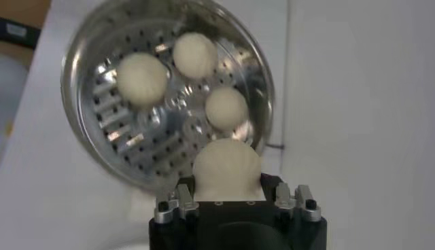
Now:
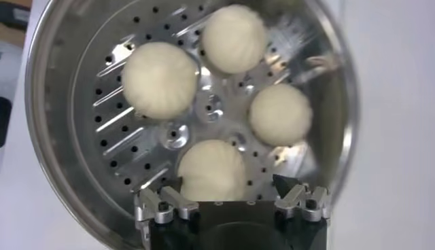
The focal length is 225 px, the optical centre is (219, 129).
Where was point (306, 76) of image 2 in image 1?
[246, 83]
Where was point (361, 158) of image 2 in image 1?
[299, 154]
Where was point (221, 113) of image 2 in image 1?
[185, 105]
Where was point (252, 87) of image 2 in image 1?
[208, 89]
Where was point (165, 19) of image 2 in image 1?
[148, 39]
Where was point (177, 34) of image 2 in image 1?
[156, 50]
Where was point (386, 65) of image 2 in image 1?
[314, 83]
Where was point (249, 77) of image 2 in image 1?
[206, 82]
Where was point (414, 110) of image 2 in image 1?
[331, 115]
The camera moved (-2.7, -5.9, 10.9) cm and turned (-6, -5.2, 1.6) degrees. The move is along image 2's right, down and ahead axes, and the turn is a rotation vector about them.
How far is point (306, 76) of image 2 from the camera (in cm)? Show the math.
Match in image 1: (246, 83)
Lens distortion: small
Without the rotation = (246, 83) rotated by (6, 5.2, -1.6) degrees = (266, 56)
Shift in x = 266 - 306 = -40 px
Pixels from centre = 266 - 219 = 47 px
Depth = (focal length * move right - pixels from centre * move ahead) / shift = (225 * (-2.7) - 47 * 10.9) / (-40) = (-607.5 - 512.3) / (-40) = -1119.8 / (-40) = 28.0 cm
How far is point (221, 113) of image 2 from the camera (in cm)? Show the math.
Match in image 1: (185, 105)
Lens distortion: small
Without the rotation = (185, 105) rotated by (6, 5.2, -1.6) degrees = (204, 82)
Shift in y = 82 - 113 = -31 px
Pixels from centre = 82 - 129 = -47 px
Depth = (focal length * move down - pixels from centre * move ahead) / shift = (225 * (-5.9) - (-47) * 10.9) / (-31) = (-1327.5 - (-512.3)) / (-31) = -815.2 / (-31) = 26.3 cm
